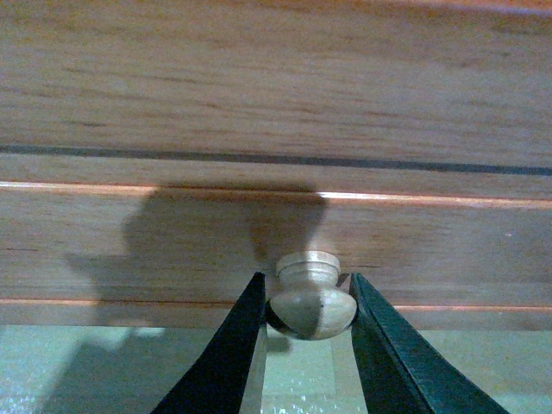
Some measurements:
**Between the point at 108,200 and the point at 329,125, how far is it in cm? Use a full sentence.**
The Euclidean distance from the point at 329,125 to the point at 108,200 measures 4.9 cm.

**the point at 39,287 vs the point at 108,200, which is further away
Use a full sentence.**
Of the point at 39,287 and the point at 108,200, the camera is farther from the point at 39,287.

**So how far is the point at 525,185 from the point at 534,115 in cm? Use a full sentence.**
The point at 534,115 lies at a distance from the point at 525,185 of about 2.1 cm.

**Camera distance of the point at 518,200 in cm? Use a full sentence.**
The estimated depth of the point at 518,200 from the camera is 8.0 cm.

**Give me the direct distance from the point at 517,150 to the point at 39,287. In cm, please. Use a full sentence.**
The real-world distance between the point at 517,150 and the point at 39,287 is approximately 14.6 cm.

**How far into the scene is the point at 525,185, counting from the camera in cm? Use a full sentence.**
The depth at the point at 525,185 is 7.5 cm.

